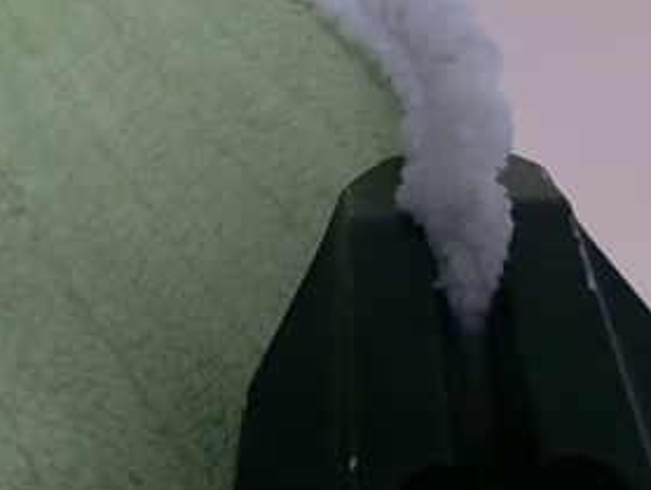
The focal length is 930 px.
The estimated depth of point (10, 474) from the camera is 3.2 in.
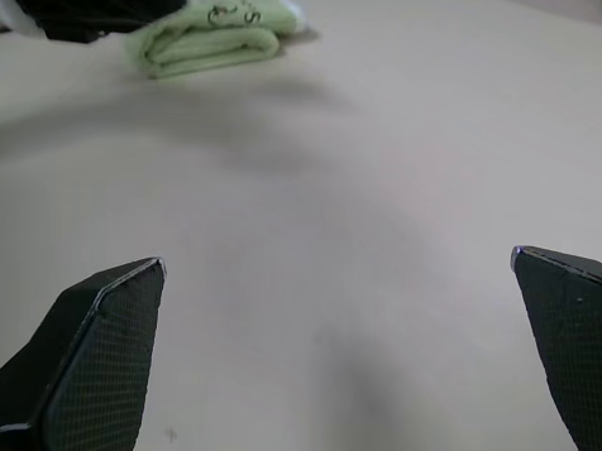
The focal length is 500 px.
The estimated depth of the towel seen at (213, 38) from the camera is 17.1 in.
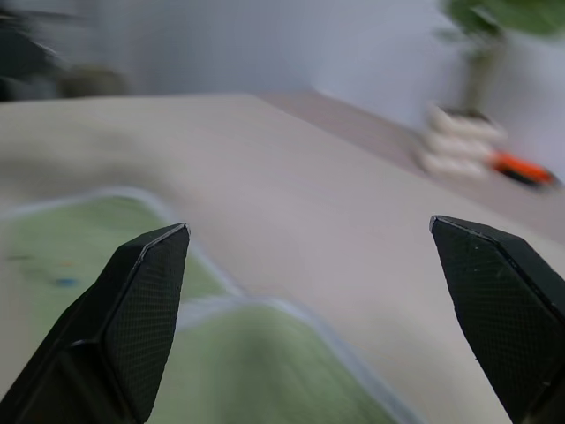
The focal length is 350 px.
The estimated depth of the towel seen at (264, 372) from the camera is 7.0 in.
